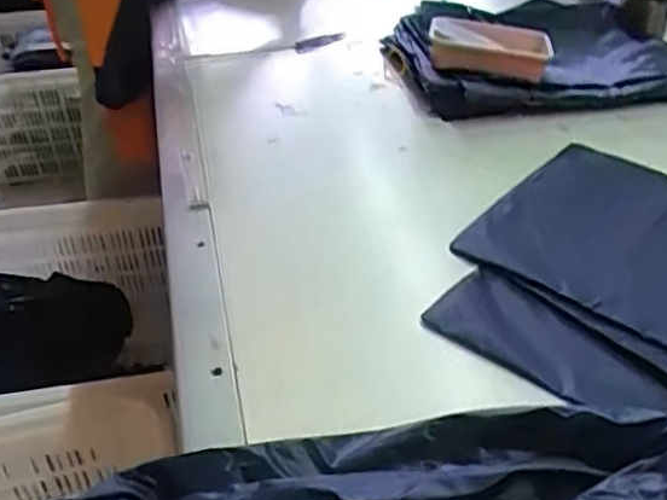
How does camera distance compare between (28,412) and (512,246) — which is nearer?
(512,246)

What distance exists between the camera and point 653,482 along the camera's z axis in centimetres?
42.0

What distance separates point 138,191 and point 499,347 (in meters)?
1.110

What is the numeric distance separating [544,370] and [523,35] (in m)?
0.674

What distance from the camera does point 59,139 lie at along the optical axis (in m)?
2.094

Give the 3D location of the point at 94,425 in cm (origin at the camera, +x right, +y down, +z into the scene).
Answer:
(-37.8, 27.9, 115.2)

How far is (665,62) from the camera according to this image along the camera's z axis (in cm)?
104.1

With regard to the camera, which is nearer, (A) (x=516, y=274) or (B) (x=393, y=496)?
(B) (x=393, y=496)

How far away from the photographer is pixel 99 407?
115.0 centimetres

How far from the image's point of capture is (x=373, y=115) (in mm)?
987

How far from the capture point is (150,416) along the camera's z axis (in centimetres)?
118.0

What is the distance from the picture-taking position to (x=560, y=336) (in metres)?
0.634

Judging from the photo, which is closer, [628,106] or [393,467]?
[393,467]

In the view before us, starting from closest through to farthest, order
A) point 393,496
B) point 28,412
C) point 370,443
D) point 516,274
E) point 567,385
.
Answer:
1. point 393,496
2. point 370,443
3. point 567,385
4. point 516,274
5. point 28,412

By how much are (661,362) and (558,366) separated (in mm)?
89

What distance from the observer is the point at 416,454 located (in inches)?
20.21

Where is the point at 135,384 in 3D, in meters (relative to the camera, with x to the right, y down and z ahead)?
(-0.314, 0.215, 1.154)

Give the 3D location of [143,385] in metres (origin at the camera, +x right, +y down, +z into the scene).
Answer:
(-0.304, 0.218, 1.158)

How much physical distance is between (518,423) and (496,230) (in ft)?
0.907

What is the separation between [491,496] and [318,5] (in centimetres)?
133.3

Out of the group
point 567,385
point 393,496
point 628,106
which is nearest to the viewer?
point 393,496

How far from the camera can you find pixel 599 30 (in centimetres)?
116.8

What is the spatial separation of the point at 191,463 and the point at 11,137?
5.962ft
